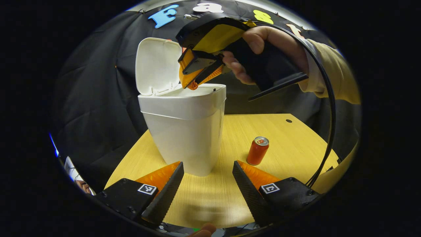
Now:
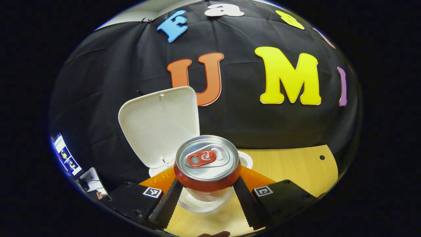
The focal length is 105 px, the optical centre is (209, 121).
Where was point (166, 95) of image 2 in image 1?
[166, 43]
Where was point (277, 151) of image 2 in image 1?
[242, 116]
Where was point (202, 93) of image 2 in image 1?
hidden
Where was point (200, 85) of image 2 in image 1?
hidden
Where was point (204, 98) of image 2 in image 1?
hidden
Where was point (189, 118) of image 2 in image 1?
[174, 65]
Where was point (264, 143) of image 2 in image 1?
[229, 107]
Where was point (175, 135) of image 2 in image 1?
[165, 73]
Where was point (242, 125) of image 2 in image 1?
hidden
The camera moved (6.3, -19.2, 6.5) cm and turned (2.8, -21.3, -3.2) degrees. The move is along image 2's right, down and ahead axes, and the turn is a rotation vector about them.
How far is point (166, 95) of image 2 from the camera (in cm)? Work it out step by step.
Same point in image 1: (166, 43)
Lens distortion: too large to triangulate
Estimated depth ~ 18.8 cm
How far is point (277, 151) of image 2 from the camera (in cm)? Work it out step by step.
Same point in image 1: (242, 116)
Lens distortion: too large to triangulate
Estimated depth ~ 50.8 cm
